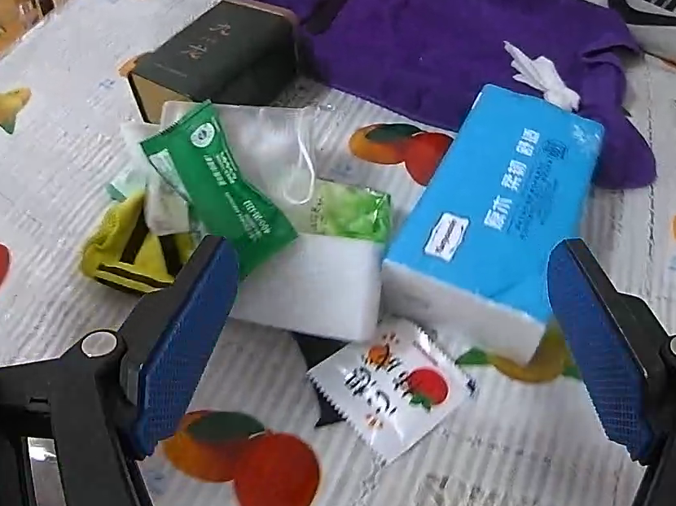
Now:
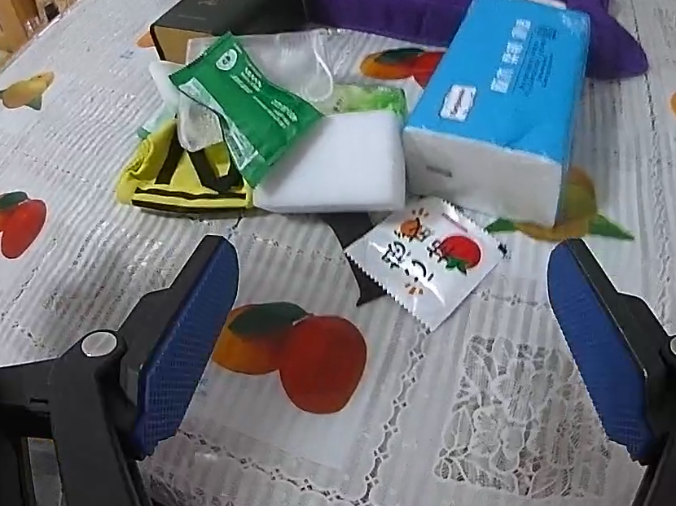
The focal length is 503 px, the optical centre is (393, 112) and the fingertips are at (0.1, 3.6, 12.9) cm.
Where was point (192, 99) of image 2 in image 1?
[162, 176]
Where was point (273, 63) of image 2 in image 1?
[252, 147]
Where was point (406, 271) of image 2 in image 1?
[369, 400]
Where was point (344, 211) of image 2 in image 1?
[311, 335]
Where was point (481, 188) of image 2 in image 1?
[459, 321]
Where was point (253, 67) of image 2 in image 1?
[229, 153]
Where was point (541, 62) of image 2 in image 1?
[543, 191]
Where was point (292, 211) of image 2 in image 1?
[257, 324]
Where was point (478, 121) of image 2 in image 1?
[464, 264]
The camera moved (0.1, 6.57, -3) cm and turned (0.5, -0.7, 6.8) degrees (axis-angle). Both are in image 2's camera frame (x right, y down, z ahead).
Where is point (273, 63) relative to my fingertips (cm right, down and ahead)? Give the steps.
Match in image 1: (252, 147)
Lens distortion: small
Without the rotation = (252, 147) rotated by (-0.5, 0.7, -6.8) degrees = (264, 167)
Parallax in y = 167 − 63 = 104 px
Pixels from centre = 167 − 112 = 55 px
Depth = (focal length × move down − pixels from centre × move ahead) ÷ parallax = (503 × 6.57 − 55 × (-3)) ÷ 104 = (3304.71 − (-165)) ÷ 104 = 3469.71 ÷ 104 = 33.4 cm
Right of the camera ≈ -8.2 cm
Down from the camera ≈ -3.4 cm
From the fingertips = (right, down, depth) − fingertips = (-8.2, -3.4, 33.4) − (0.1, 3.6, 12.9) = (-8.3, -7.0, 20.5) cm
Would closing now pinch that exact spot? no
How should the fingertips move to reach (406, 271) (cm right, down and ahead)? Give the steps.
Match in image 1: (369, 400)
Lens distortion: too large to triangulate
Estimated depth ≈ 25.3 cm
Right of the camera ≈ 0.7 cm
Down from the camera ≈ 8.3 cm
From the fingertips = (right, down, depth) − fingertips = (0.7, 8.3, 25.3) − (0.1, 3.6, 12.9) = (0.6, 4.7, 12.4) cm
Would closing now pinch that exact spot? no
